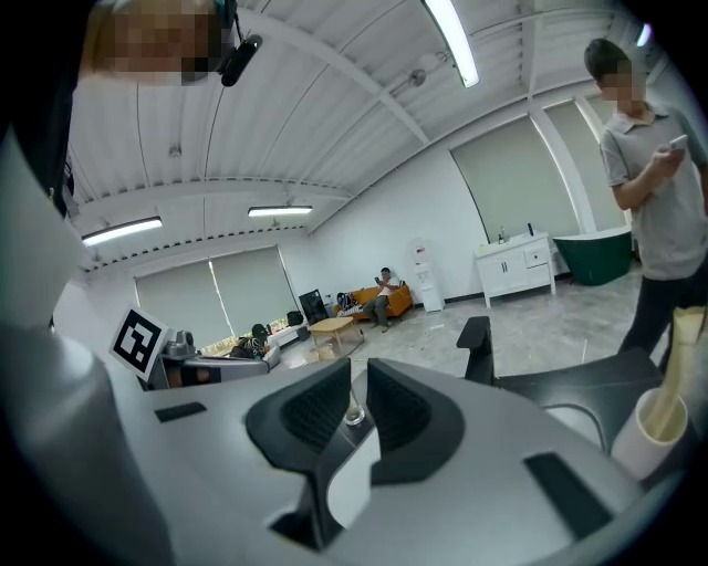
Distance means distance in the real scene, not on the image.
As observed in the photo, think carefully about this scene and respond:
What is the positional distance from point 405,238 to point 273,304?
11.661ft

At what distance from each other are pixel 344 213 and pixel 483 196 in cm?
291.6

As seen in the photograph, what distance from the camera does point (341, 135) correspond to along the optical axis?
1753mm

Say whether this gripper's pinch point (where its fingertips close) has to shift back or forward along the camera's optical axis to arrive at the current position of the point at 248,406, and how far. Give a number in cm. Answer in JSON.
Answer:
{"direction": "back", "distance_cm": 4.7}

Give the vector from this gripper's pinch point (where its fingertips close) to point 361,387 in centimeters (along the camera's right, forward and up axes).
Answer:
(1.3, 37.1, -28.9)

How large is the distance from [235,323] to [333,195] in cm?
362.3

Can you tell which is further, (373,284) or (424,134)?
(373,284)

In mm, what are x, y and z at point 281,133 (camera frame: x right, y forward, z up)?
(-883, 1433, 1673)

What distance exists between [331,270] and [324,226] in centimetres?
123.4

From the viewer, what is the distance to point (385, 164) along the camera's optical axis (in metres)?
2.758

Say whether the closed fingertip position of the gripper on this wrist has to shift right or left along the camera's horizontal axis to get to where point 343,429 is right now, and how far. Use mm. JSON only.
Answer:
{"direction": "left", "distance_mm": 32}

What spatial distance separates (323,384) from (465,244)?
304.1 cm

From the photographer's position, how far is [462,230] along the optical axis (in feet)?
7.995

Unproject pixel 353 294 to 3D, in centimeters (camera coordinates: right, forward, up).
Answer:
(-13.4, 390.6, -34.3)

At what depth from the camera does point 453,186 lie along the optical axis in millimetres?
2339

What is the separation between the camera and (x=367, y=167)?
2.830m

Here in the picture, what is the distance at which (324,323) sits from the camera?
2.902m

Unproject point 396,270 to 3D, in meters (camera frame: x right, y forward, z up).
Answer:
(0.772, 3.394, 0.202)

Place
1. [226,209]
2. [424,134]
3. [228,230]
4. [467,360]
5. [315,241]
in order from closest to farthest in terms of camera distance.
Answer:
[467,360] < [424,134] < [226,209] < [228,230] < [315,241]

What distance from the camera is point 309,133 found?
159.8 centimetres

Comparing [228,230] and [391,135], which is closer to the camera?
[391,135]

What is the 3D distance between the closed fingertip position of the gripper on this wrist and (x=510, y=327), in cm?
212.4

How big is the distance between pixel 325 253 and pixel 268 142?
3.241 metres

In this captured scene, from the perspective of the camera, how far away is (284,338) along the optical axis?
3.733 m

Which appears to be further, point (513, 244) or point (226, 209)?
point (226, 209)

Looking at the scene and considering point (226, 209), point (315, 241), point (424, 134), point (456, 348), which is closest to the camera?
point (456, 348)

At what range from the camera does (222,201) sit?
2.118 meters
